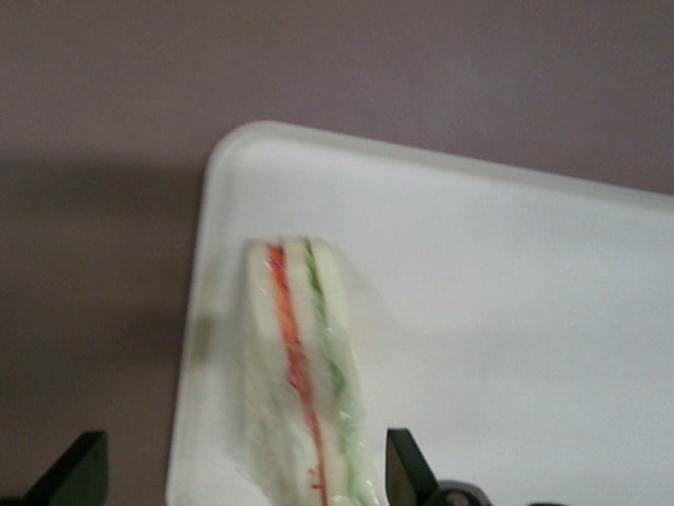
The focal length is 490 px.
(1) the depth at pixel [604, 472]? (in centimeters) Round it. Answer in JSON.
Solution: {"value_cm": 35}
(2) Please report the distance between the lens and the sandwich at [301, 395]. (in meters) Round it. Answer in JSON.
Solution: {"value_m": 0.24}
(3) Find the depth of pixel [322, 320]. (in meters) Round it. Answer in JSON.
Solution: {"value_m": 0.26}
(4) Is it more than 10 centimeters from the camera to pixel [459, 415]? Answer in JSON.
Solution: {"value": true}
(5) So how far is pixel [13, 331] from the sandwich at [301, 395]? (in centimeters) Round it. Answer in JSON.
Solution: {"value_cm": 18}
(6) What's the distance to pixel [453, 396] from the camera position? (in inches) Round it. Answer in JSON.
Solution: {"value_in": 13}
